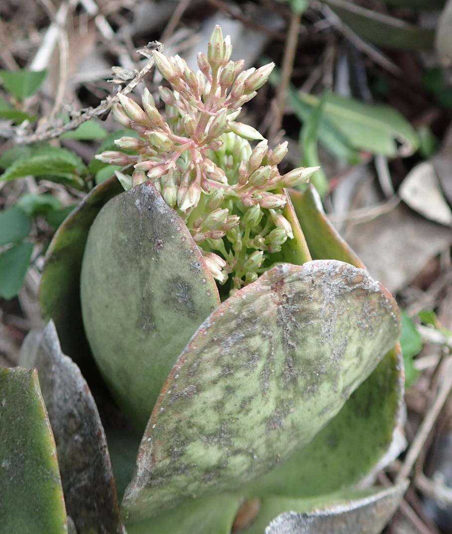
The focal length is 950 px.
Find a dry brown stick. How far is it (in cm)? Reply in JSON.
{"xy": [90, 110], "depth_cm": 30.6}
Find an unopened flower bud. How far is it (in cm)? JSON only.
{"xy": [297, 176], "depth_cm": 26.4}
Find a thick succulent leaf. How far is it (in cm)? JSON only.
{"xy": [262, 380], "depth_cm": 26.0}
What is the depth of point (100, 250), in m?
0.27
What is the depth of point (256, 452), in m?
0.28
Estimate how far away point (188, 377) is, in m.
0.25
